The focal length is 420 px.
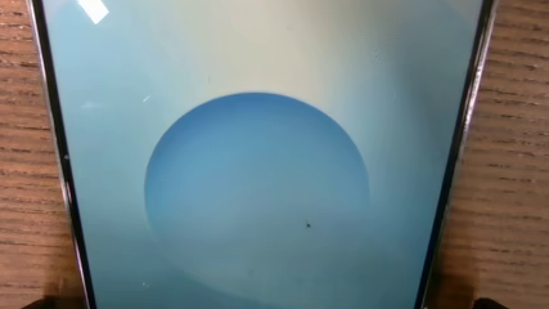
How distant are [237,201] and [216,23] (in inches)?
1.32

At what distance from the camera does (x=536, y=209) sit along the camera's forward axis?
0.090 meters

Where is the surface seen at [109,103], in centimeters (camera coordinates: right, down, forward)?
(-3.0, -0.9, 7.5)

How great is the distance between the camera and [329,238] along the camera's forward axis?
87mm

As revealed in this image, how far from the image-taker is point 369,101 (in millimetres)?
77

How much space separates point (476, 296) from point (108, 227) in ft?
0.281

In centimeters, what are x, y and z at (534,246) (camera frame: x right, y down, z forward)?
(5.9, 2.1, 9.4)

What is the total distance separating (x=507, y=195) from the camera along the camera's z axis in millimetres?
89

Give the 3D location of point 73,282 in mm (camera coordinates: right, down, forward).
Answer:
(-46, 29, 92)

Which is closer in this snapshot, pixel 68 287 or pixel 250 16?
pixel 250 16

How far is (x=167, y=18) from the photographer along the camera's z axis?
71 millimetres

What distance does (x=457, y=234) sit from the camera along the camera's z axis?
9.2 cm

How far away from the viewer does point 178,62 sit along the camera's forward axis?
73 mm

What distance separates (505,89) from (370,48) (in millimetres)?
29

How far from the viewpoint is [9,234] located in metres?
0.088

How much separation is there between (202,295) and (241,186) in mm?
28

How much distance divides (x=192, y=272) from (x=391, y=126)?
0.051 m

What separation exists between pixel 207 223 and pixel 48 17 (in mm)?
47

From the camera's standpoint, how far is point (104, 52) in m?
0.073
